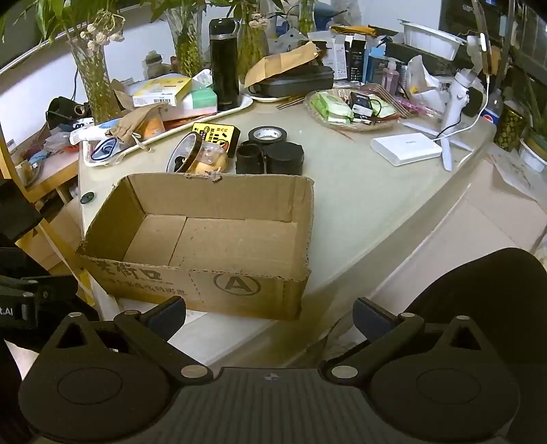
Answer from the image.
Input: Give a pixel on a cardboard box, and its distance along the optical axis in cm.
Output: <219, 191>, 29.6 cm
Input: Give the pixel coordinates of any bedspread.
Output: This photo doesn't show any bedspread.
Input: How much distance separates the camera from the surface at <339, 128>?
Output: From the lens, the surface at <339, 128> is about 50.4 cm away.
